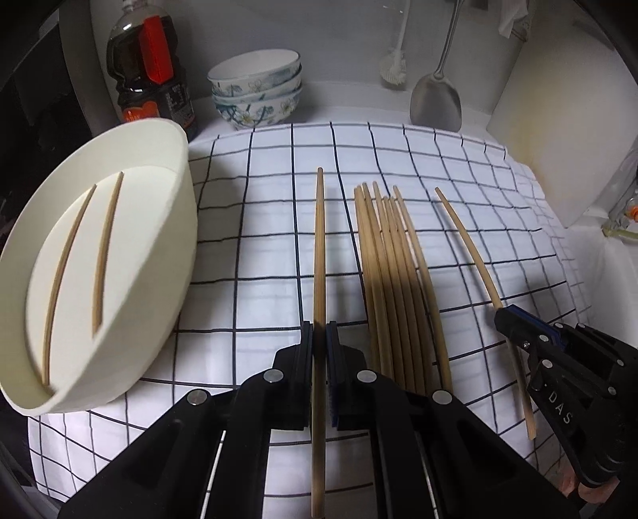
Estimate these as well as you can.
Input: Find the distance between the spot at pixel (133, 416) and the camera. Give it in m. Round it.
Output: 0.11 metres.
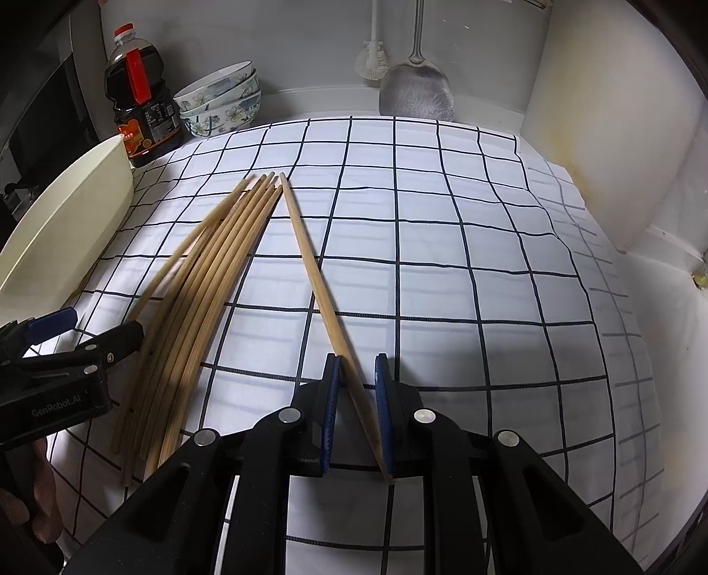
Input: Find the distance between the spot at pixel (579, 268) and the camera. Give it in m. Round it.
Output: 0.16 metres.
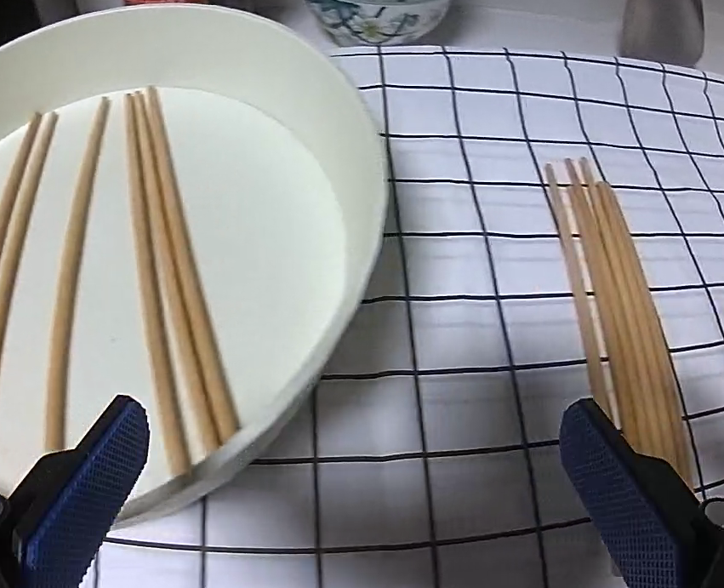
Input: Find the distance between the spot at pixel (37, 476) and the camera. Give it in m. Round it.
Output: 0.07 metres.
